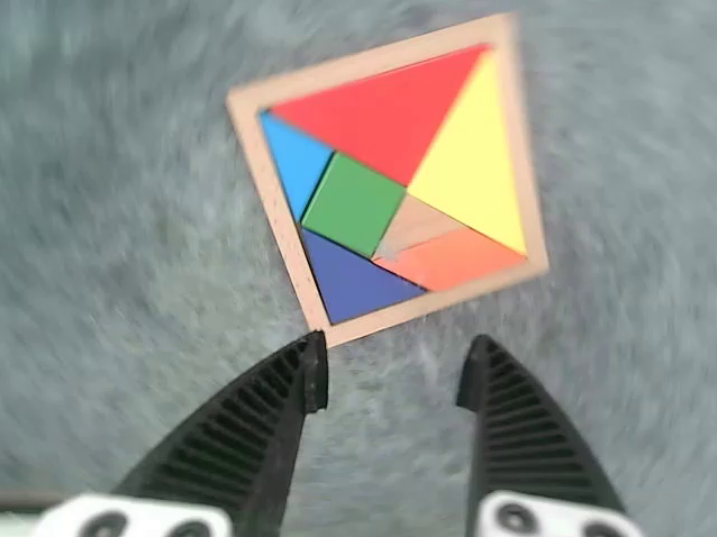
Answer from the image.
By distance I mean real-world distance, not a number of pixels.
Prompt: I'm wondering how far the point at column 356, row 170 is from the point at column 577, row 397.
Response: ~18cm

Prompt: I'm wondering how far the point at column 310, row 348 is from the point at column 492, row 135.
Response: ~16cm

Prompt: I'm wondering how far the point at column 471, row 311 is from the point at column 315, row 480.
Response: ~12cm

